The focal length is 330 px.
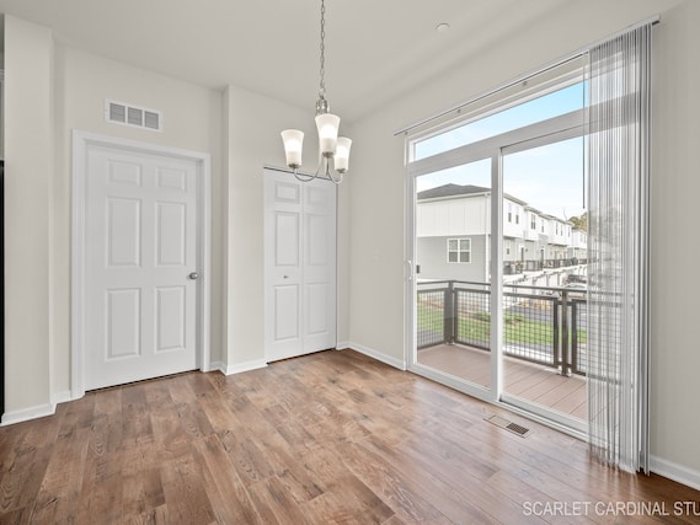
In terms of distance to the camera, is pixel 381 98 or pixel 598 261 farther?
pixel 381 98

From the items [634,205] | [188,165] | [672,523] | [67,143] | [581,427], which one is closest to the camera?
[672,523]

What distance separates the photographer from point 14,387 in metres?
2.48

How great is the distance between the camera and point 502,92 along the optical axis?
2557 millimetres

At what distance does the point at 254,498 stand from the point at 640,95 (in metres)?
2.97

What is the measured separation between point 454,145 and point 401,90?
89 centimetres

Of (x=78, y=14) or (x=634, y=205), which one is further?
(x=78, y=14)

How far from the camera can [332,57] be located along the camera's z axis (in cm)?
288

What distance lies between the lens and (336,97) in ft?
11.8

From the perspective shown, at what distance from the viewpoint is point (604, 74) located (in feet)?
6.31

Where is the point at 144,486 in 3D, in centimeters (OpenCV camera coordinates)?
(-108, 118, 180)

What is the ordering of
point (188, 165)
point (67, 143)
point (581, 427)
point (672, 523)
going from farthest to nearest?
point (188, 165) > point (67, 143) > point (581, 427) > point (672, 523)

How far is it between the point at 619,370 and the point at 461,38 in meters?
2.56

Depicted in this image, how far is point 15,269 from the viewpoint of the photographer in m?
2.48

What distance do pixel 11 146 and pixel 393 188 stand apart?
310 cm

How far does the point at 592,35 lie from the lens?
204cm

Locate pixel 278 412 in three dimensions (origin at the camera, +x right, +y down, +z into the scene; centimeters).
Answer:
(-55, 116, 261)

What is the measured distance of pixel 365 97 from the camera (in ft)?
11.8

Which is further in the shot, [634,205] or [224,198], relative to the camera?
[224,198]

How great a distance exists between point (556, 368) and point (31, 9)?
4581mm

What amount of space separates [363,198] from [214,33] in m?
2.14

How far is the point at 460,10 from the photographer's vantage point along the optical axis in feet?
7.48

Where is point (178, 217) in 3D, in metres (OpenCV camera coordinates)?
(-1.69, -0.45, 3.39)
